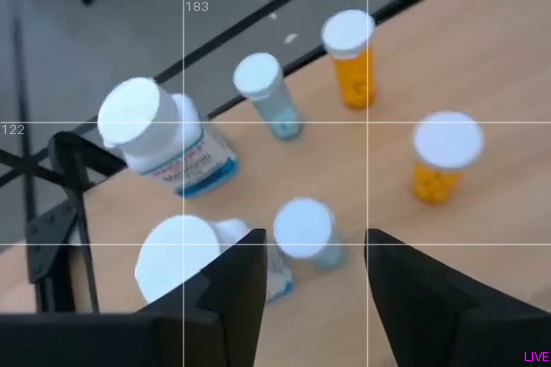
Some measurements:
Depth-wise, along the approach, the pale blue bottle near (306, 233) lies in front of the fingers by 1.3 inches.
